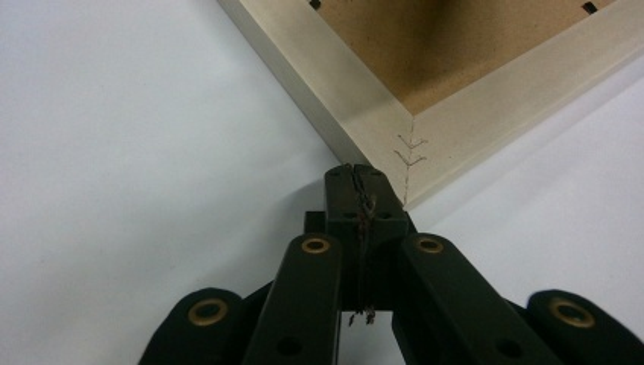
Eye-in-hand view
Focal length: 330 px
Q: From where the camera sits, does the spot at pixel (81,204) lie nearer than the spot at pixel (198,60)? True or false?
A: true
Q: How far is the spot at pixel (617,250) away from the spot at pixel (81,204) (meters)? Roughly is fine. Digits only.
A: 0.18
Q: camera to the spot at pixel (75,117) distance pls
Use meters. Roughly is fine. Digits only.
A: 0.13
